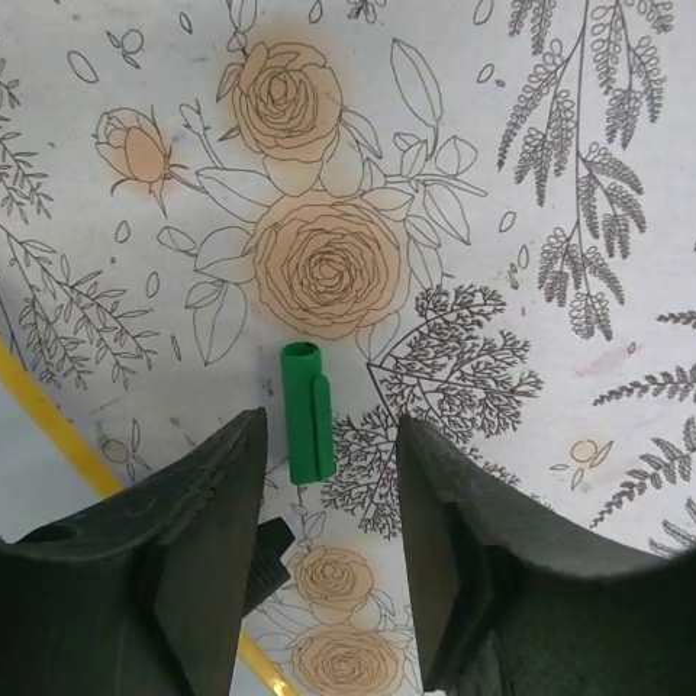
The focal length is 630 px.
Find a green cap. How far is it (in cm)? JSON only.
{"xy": [303, 383], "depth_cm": 16.9}
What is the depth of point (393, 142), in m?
0.148
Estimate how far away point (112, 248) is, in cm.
16.5
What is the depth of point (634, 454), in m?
0.178
